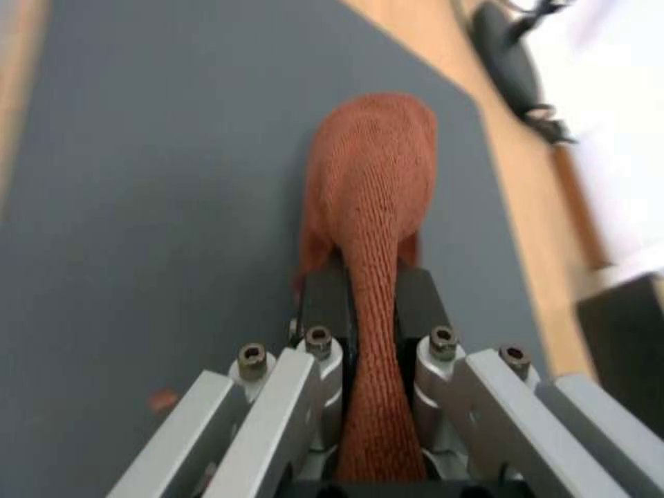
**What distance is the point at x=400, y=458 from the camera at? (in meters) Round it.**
0.09 m

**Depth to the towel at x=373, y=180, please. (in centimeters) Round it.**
13 cm

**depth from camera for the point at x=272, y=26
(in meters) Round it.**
0.24 m

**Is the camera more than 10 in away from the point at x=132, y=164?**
No

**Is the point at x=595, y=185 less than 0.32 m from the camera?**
No

